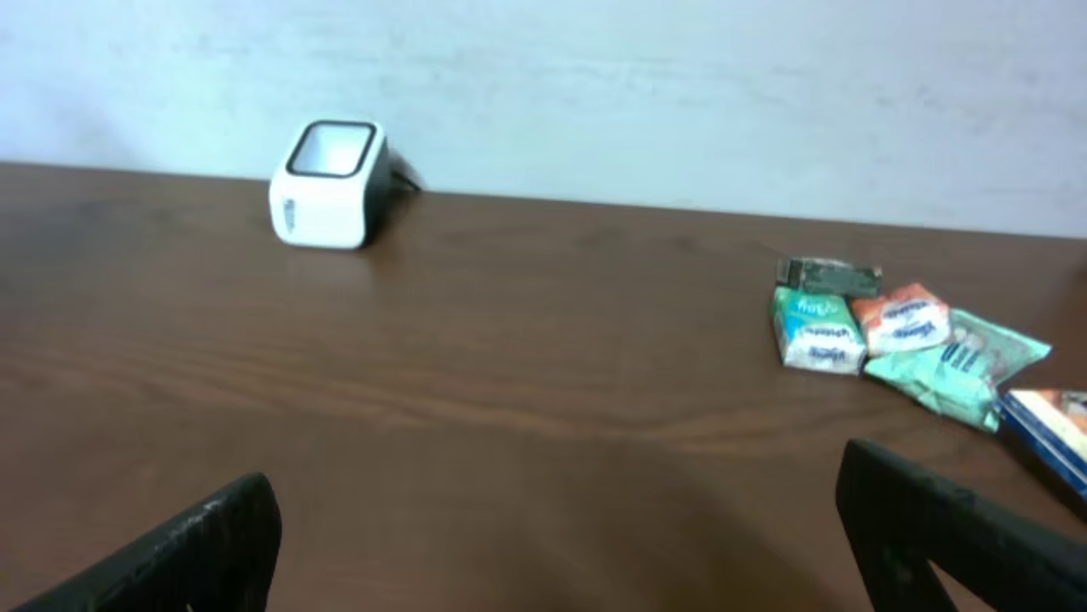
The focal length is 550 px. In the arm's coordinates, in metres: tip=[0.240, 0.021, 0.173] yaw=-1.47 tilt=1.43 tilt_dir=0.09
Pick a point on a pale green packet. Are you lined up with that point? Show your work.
Pale green packet: at (948, 374)
Spot straight below the gripper: below the image
Offset right in the image ≈ 0.279 m
Offset up in the image ≈ 0.220 m
Image right, in the arm's axes = (cos(yaw), sin(yaw)) = (cos(-1.47), sin(-1.47)) = (0.101, -0.995)
Image up, in the arm's axes = (-sin(yaw), cos(yaw)) = (0.995, 0.101)
Move = offset right × image right + offset up × image up = 0.279 × (0.101, -0.995) + 0.220 × (0.995, 0.101) = (0.247, -0.255) m
New position = tip + move = (0.240, 0.021) + (0.247, -0.255) = (0.487, -0.234) m
Length of the move = √(0.247² + (-0.255)²) = 0.355 m
Lined up (within 0.02 m)? 0.355 ≥ 0.02, so no
